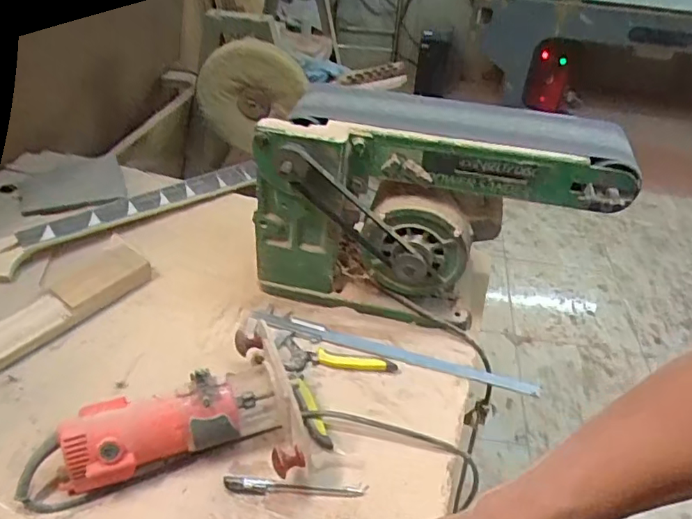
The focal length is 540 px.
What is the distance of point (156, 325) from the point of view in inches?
28.74

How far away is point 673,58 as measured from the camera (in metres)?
2.130

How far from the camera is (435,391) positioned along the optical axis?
2.204 feet

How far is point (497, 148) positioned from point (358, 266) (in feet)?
0.775

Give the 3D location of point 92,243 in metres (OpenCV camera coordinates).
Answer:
(-0.383, -0.025, 0.816)

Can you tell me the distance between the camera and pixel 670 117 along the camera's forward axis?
2359mm

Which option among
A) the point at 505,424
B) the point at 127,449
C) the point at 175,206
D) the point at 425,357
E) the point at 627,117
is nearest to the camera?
the point at 127,449

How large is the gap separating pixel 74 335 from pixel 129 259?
5.20 inches

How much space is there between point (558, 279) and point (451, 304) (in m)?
1.317

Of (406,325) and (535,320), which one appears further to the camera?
(535,320)

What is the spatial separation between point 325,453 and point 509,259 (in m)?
1.501

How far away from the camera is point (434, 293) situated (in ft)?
2.398

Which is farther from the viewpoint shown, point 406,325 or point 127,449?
point 406,325

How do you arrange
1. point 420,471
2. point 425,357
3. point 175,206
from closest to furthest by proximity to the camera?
point 420,471, point 425,357, point 175,206

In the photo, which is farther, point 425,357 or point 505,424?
point 505,424

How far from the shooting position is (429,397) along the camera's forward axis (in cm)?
66.6

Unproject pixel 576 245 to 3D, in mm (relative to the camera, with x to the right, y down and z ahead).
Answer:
(885, -55, 2070)

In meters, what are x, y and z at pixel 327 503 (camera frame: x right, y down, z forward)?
(-0.019, 0.250, 0.554)

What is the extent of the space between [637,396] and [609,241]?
191.9cm

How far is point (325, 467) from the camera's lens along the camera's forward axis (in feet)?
1.909

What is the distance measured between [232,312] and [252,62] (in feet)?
2.144

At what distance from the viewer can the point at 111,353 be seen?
687 millimetres

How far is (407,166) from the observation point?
0.625 m
